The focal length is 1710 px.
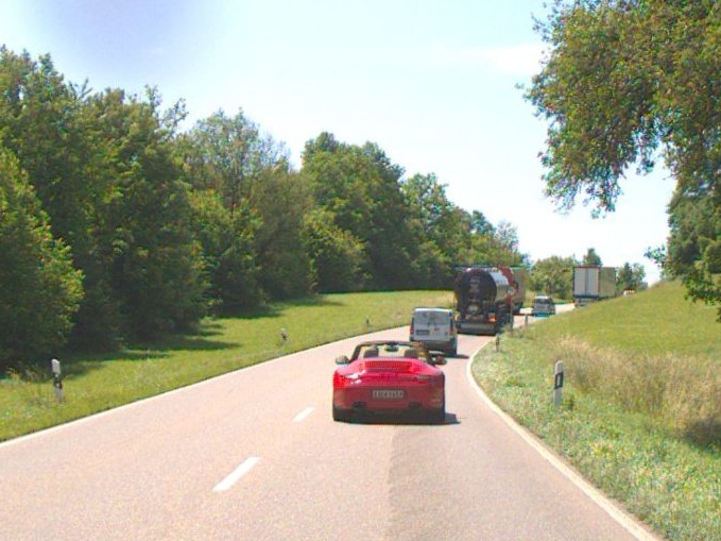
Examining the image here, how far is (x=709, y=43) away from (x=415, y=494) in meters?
12.1

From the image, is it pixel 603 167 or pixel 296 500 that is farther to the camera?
pixel 603 167

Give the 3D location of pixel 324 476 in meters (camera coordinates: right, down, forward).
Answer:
(-0.38, 2.04, 17.74)

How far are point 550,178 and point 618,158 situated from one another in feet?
9.53

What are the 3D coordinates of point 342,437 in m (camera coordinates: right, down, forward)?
(-0.25, 2.23, 24.05)

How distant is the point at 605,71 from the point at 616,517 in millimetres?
16433

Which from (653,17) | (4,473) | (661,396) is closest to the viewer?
(4,473)

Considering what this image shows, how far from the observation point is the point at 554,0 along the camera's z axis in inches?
1313

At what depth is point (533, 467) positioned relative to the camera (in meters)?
18.9

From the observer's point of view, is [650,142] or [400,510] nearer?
[400,510]

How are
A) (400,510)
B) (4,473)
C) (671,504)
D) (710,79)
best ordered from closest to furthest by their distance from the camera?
(671,504) < (400,510) < (4,473) < (710,79)

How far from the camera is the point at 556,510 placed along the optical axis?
566 inches

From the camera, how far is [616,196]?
105 ft

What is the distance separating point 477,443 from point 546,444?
0.92 m

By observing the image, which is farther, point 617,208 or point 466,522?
point 617,208

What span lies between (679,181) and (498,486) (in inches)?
424

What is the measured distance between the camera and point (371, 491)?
52.7ft

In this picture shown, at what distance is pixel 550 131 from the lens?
3080 cm

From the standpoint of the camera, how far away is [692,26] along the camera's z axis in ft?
85.0

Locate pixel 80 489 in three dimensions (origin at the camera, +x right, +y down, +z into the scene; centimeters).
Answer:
(-268, 200, 1649)

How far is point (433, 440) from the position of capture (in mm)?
23333

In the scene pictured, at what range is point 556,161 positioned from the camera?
104 ft

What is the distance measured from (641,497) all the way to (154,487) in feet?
16.0
